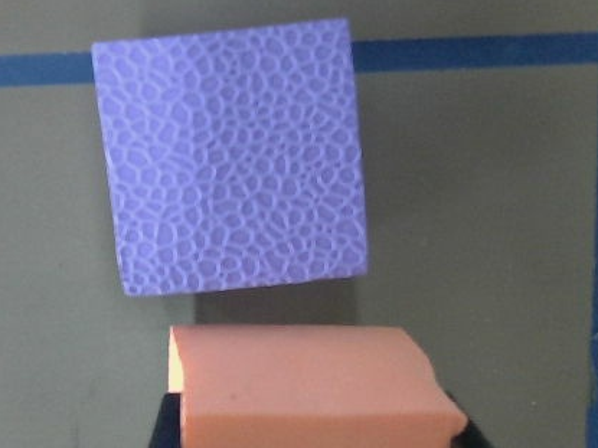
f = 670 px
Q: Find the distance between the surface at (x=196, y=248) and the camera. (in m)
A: 0.155
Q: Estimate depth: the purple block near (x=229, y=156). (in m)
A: 0.154
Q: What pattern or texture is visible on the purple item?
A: An irregular, cell-like pebbled pattern
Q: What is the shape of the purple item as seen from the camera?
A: The purple item appears roughly square.
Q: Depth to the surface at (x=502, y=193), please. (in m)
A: 0.225
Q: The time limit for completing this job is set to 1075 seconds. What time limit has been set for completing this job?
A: The time limit is 1075 seconds.
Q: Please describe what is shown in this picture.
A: A purple square item with a textured surface lies on a grey surface marked with blue lines, while a salmon-coloured object is partly visible at the bottom of the view.
